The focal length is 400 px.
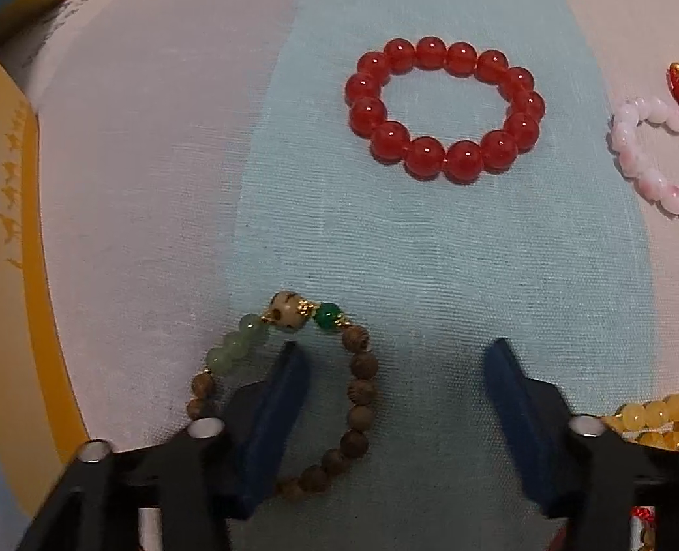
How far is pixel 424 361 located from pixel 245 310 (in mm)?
56

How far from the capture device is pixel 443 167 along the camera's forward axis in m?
0.129

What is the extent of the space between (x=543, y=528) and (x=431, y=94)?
15.9 centimetres

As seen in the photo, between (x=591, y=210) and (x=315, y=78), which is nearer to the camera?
(x=591, y=210)

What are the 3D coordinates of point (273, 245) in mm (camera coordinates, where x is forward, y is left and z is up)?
(128, 21, 9)

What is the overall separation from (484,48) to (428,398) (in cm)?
14.7

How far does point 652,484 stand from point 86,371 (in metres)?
0.167

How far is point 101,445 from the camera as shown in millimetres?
73

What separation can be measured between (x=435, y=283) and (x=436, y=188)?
33 millimetres

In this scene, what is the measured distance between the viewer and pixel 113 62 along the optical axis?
0.562 feet

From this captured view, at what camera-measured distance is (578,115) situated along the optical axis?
0.439 ft

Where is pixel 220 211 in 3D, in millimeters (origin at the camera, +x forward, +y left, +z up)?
(134, 42, 22)

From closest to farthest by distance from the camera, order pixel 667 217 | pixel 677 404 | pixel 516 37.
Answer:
1. pixel 677 404
2. pixel 667 217
3. pixel 516 37

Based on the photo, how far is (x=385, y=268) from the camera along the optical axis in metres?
0.122

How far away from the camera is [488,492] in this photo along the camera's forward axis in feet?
0.327

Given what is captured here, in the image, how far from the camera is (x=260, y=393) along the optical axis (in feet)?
0.308

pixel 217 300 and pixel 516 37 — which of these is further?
pixel 516 37

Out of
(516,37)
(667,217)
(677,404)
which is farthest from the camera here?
(516,37)

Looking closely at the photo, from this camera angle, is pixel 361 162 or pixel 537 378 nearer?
pixel 537 378

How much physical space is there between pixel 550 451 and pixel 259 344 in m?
0.085

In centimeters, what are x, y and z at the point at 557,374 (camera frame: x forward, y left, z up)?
(10.7, -6.6, -3.1)

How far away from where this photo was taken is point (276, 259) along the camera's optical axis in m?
0.127

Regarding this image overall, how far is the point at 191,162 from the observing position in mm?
142
